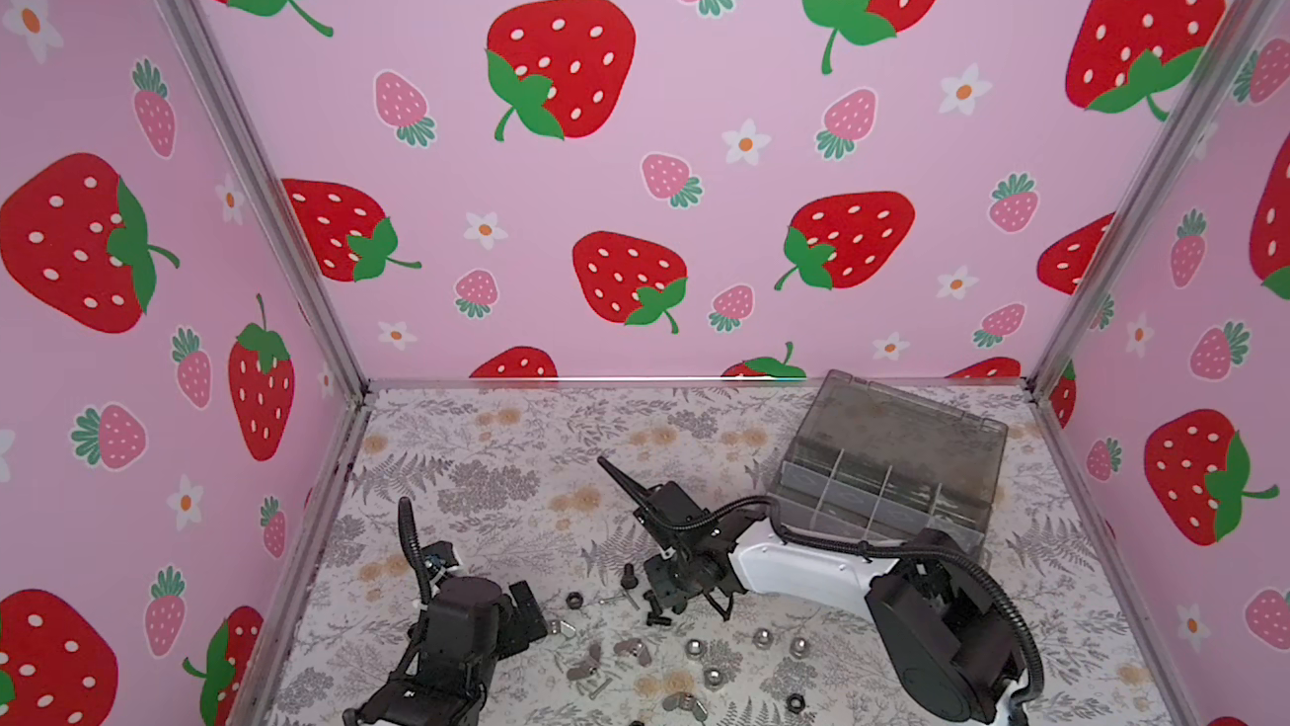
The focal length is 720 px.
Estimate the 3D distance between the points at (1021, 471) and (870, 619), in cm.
69.5
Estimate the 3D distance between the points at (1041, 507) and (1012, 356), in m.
0.298
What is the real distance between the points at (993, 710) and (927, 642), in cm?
8.8
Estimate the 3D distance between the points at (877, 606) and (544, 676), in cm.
50.9
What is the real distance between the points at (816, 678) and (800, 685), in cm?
2.4
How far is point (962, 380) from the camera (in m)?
1.278
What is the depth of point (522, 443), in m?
1.155
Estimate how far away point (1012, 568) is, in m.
1.011
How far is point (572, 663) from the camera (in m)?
0.922
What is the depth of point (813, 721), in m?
0.875
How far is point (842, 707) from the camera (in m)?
0.887
